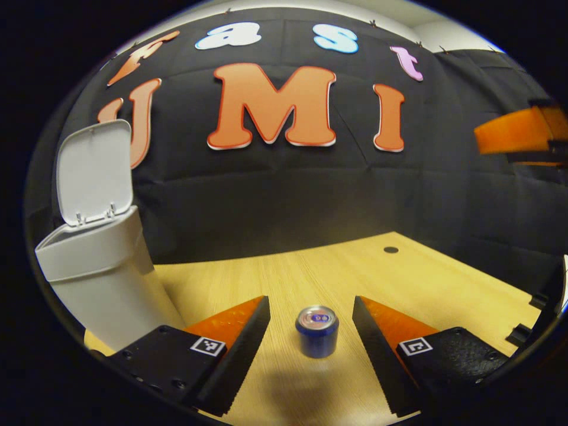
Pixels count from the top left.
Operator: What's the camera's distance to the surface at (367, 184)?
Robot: The depth is 60.1 cm.
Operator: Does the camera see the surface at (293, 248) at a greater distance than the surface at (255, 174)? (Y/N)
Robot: Y
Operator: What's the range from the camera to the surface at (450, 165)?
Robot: 60.3 cm or so.
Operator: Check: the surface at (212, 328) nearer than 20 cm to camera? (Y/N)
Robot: Y
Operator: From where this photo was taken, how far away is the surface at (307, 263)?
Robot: Depth: 58.4 cm.
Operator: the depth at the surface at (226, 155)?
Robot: Around 51.5 cm.
